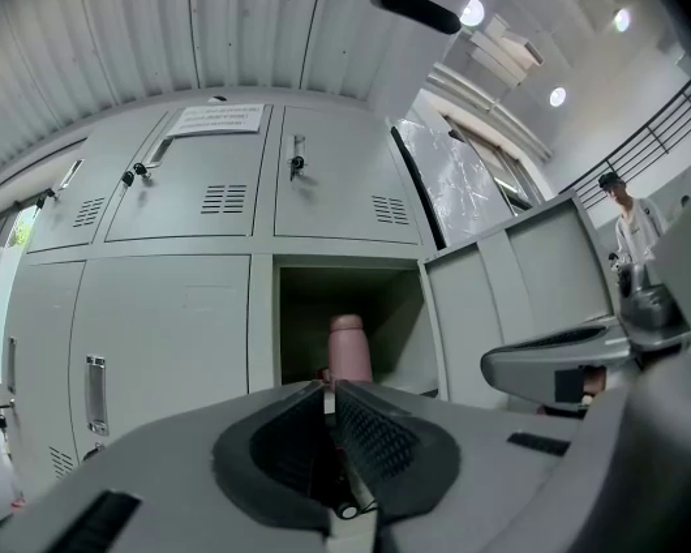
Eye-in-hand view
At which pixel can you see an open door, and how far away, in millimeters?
<502, 292>, 227 mm
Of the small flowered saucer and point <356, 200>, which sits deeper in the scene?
There isn't a small flowered saucer in this view.
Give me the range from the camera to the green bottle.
I can't spot any green bottle.
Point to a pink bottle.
<350, 348>
